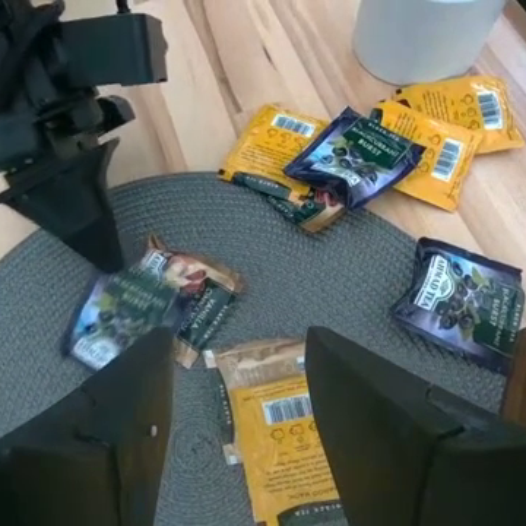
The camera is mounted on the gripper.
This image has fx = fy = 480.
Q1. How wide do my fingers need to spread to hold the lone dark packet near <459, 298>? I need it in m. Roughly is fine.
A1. approx. 0.07 m

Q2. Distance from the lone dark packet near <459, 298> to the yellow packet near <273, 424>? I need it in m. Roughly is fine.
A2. approx. 0.13 m

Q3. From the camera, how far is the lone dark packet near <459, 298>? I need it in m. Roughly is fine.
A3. approx. 0.27 m

